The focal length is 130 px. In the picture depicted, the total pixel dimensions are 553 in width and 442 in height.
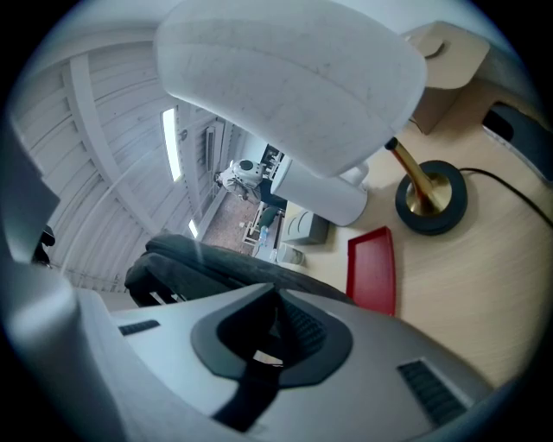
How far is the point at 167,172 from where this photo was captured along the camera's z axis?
2.279 meters

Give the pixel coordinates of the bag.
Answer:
(198, 264)

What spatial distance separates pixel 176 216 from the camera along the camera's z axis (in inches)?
123.72

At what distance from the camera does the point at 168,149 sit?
1.413m

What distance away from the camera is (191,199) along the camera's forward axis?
3627 mm

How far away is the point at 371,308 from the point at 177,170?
2.655m

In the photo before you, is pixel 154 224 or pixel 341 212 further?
pixel 154 224

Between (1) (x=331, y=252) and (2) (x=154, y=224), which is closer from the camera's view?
(1) (x=331, y=252)

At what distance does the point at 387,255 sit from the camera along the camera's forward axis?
0.635 ft

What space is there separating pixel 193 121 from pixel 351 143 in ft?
10.275

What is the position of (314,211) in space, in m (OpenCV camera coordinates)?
(0.101, -0.018, 0.323)

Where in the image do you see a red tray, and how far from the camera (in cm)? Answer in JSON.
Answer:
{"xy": [371, 268], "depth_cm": 21.5}

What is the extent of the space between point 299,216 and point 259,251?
870 mm

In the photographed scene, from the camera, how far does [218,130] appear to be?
10.344ft

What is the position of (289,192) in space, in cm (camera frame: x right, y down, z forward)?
(3.0, -5.8, 28.3)

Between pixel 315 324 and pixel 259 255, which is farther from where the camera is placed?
pixel 259 255

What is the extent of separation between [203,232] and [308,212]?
4451mm

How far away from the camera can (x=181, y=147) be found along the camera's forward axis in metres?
2.245

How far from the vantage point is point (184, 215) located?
140.14 inches
